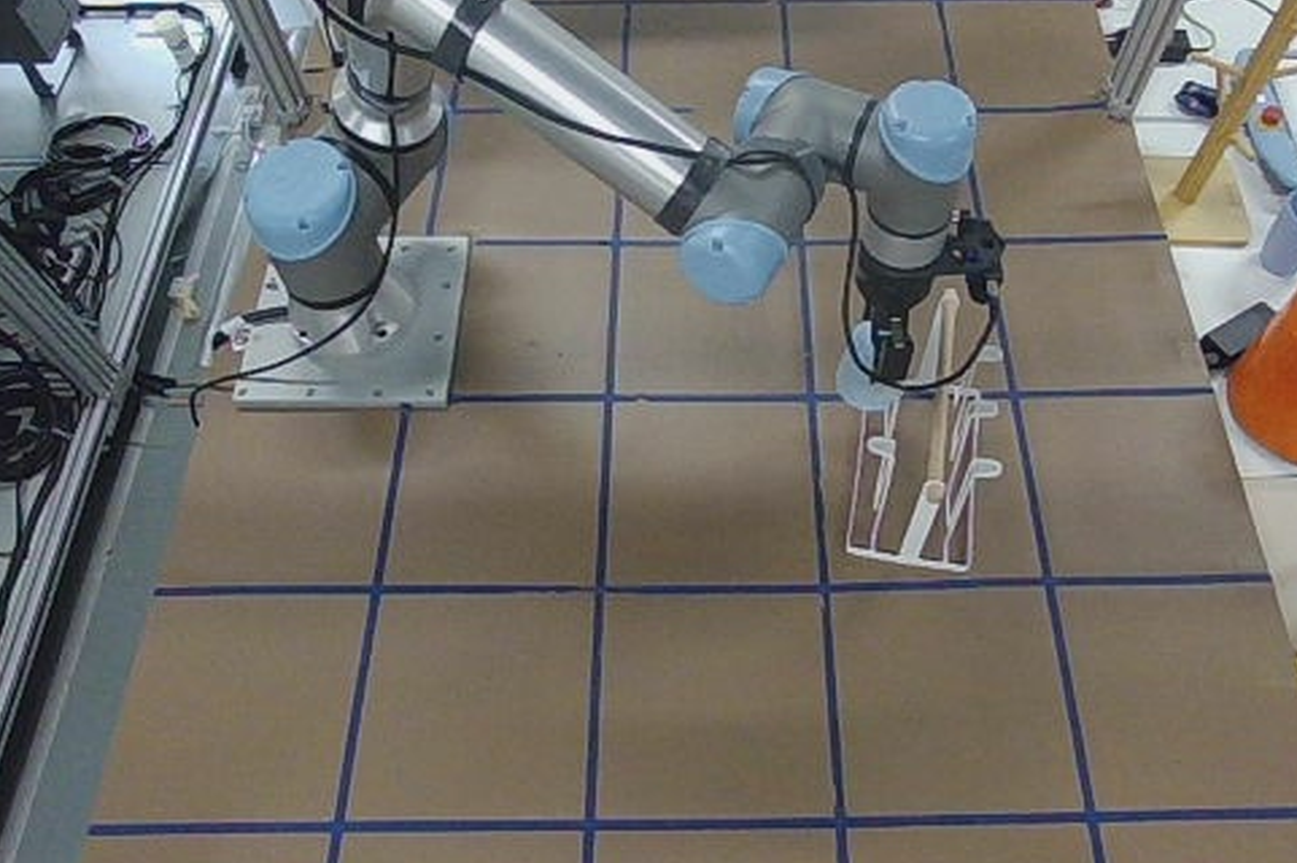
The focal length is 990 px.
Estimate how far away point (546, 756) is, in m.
0.977
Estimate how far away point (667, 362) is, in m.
1.202
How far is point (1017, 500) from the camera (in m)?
1.108
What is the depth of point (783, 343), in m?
1.219
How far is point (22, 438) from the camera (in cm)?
190.2
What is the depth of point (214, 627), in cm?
104.1
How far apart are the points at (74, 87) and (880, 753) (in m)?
2.517
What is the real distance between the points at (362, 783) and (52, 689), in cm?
125.6
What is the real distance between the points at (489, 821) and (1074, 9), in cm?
139.9
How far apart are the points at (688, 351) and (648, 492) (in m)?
0.197
